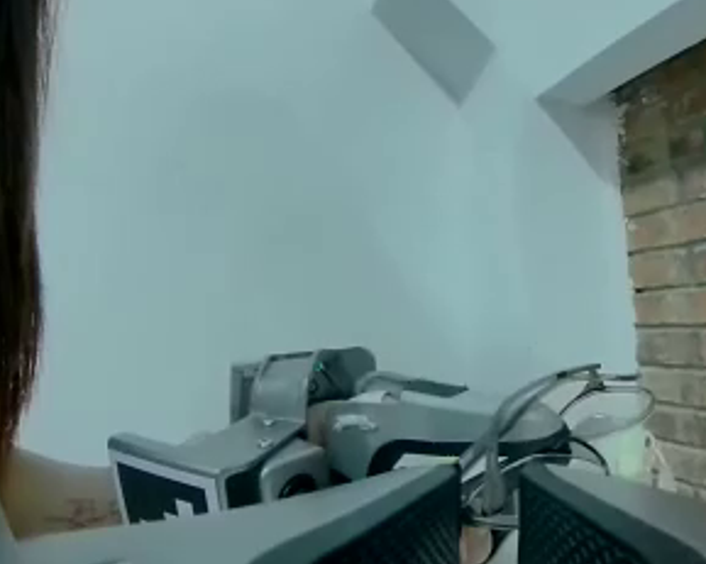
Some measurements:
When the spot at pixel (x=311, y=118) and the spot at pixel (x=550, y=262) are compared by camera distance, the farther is the spot at pixel (x=311, y=118).
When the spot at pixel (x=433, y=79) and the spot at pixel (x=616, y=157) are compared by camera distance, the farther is the spot at pixel (x=433, y=79).
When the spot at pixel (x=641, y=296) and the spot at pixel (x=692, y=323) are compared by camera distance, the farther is the spot at pixel (x=641, y=296).
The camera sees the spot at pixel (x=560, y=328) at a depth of 44.9 cm.
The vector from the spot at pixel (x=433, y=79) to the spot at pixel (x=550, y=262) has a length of 39.7 cm.
